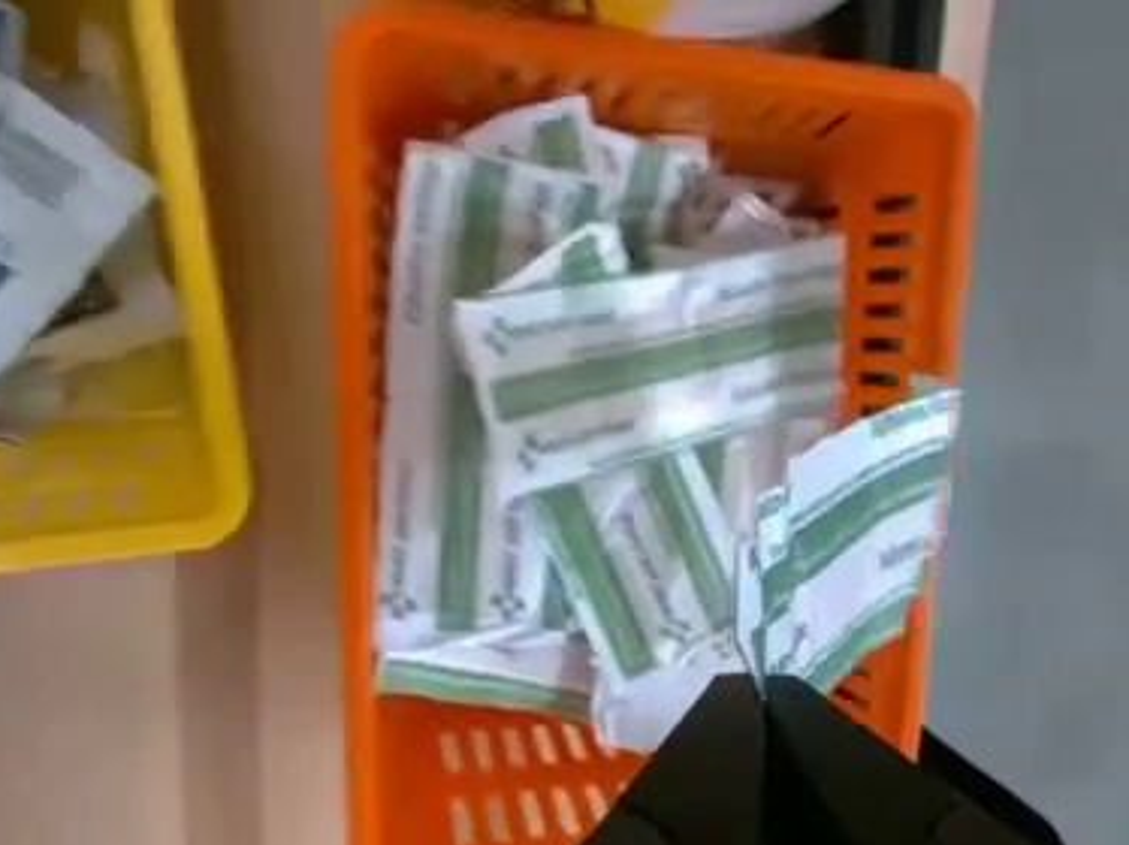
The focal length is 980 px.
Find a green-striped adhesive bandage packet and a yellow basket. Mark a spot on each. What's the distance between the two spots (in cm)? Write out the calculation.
Green-striped adhesive bandage packet: pixel (635, 366), depth ≈ 17.7 cm
Yellow basket: pixel (125, 487), depth ≈ 16.5 cm
Offset in the image plane ≈ 8.9 cm
Depth offset = 17.7 − 16.5 = 1.2 cm
Distance = √(offset in the image plane² + depth offset²) = √(8.9² + 1.2²) = 9.0 cm
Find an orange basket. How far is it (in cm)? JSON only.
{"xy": [487, 786], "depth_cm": 20.5}
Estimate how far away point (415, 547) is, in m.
0.171
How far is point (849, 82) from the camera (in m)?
0.172
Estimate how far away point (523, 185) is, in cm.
16.8
